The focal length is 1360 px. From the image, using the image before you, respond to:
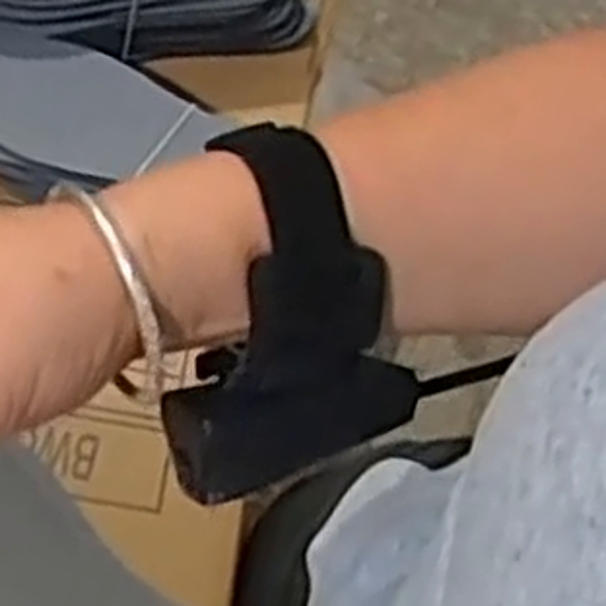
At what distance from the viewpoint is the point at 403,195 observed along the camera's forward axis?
37.2 cm

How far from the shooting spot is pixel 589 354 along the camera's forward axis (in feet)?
0.928

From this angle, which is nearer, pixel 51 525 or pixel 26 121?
pixel 51 525

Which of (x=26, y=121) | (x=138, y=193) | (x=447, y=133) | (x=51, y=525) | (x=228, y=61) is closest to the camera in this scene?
(x=138, y=193)

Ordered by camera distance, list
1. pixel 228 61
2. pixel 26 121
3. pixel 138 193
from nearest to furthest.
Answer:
pixel 138 193, pixel 26 121, pixel 228 61

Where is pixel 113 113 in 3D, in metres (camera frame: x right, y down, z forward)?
(-0.103, -0.103, 0.731)

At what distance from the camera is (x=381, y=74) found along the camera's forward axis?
5.263 feet

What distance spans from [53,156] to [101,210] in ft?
1.319

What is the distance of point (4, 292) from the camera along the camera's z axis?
30.4cm

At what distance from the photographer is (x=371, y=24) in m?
1.626

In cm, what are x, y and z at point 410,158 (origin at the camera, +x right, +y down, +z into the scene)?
(2.9, -4.0, 37.1)

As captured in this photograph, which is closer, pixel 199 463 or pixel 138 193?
pixel 138 193

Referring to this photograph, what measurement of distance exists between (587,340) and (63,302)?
11.5cm

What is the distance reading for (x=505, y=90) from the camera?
1.231 feet

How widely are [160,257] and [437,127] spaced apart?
91 millimetres

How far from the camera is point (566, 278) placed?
14.84 inches

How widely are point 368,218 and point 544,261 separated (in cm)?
4.9

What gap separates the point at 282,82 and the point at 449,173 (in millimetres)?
462

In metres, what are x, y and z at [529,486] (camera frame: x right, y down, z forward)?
(0.045, 0.036, 0.278)

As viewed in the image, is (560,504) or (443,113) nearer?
(560,504)

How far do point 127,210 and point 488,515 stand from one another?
113mm

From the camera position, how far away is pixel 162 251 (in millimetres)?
329

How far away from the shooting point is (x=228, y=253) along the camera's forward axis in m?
0.337
